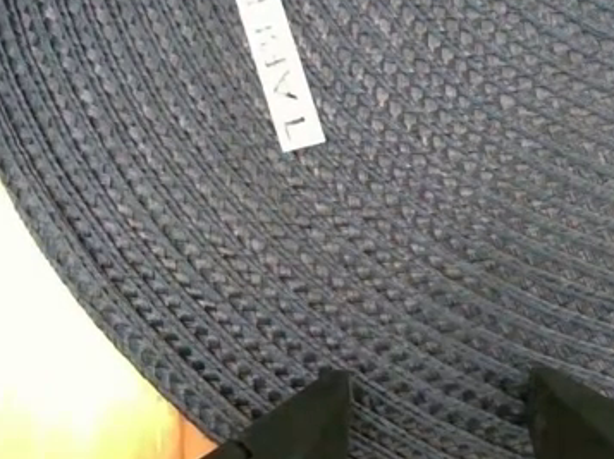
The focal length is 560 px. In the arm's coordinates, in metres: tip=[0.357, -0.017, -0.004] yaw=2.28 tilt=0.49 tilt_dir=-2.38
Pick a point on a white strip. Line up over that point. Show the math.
White strip: pixel (294, 116)
Going straight down, the gripper lands at: (442, 396)
Error right in the image: about -0.031 m
Error up in the image: about 0.061 m
Image right, in the arm's axes = (cos(yaw), sin(yaw)) = (cos(2.28), sin(2.28)) = (-0.651, 0.759)
Image up, in the arm's axes = (-sin(yaw), cos(yaw)) = (-0.759, -0.651)
Move = error right * image right + error up * image up = -0.031 * (-0.651, 0.759) + 0.061 * (-0.759, -0.651) = (-0.026, -0.063) m
Goal = tip + move = (0.357, -0.017) + (-0.026, -0.063) = (0.331, -0.080) m
Distance to move = sqrt((-0.026)^2 + (-0.063)^2) = 0.068 m
Lined up before moving (within 0.02 m)? 0.068 >= 0.02, so no
